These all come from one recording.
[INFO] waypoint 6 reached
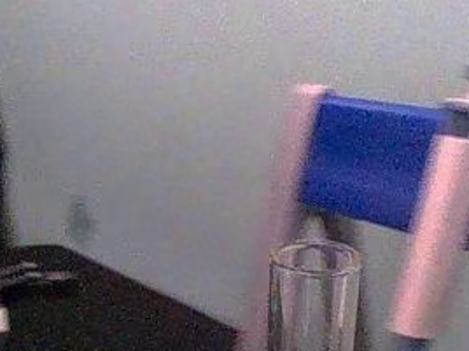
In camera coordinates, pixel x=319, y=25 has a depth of 22.1 inches.
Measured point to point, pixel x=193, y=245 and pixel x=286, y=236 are 12.6 inches apart.
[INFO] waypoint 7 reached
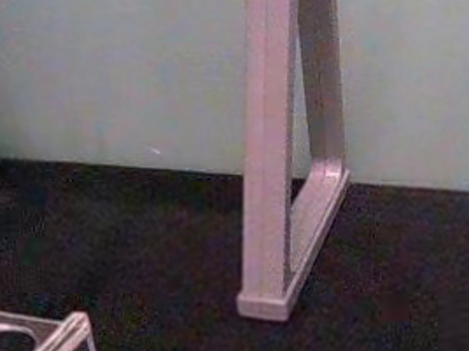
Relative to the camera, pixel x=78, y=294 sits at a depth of 14.5 inches.
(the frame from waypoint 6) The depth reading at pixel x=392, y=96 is 20.5 inches.
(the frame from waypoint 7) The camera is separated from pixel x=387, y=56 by 17.5 inches.
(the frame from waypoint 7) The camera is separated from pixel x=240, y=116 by 19.6 inches.
